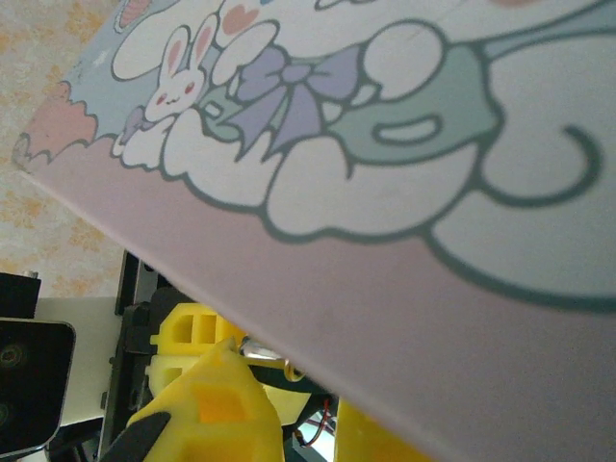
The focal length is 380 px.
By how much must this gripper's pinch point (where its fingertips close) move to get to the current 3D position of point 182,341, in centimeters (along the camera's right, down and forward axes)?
(-4.9, 0.7, 4.7)

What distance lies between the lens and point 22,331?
126mm

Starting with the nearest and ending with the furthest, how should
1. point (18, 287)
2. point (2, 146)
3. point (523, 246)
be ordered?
point (523, 246)
point (18, 287)
point (2, 146)

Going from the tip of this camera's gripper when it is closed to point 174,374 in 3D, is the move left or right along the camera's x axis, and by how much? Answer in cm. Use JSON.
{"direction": "left", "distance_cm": 5.1}

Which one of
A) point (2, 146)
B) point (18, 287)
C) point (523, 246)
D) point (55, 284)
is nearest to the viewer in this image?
point (523, 246)

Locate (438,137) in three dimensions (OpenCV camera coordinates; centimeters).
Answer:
(2.2, -1.6, 6.4)

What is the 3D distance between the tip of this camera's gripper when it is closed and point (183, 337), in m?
0.070

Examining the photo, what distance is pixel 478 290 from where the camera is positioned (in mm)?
54

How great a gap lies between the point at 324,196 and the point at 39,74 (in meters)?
0.629

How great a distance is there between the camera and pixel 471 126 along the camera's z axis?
62 millimetres

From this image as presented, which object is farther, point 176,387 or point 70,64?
point 70,64

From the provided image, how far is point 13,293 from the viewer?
5.15 inches

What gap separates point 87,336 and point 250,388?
116mm

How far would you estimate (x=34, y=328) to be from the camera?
0.130m

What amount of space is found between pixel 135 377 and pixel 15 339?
47mm

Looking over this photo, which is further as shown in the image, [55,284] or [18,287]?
[55,284]

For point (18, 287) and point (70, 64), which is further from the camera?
point (70, 64)

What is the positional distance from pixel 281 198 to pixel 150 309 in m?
0.103

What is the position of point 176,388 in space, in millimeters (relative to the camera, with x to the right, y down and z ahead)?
(-26, 31, 72)

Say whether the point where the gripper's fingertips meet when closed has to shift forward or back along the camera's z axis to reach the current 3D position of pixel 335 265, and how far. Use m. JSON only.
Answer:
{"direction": "back", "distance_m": 0.028}

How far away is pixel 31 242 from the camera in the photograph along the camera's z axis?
1.811ft

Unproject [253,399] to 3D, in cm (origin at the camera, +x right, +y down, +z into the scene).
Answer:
(-1.1, 3.3, 7.1)

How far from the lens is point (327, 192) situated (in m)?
0.071

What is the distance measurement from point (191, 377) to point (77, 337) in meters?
0.104

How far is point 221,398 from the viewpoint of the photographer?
6.9cm

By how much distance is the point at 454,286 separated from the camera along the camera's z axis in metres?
0.055
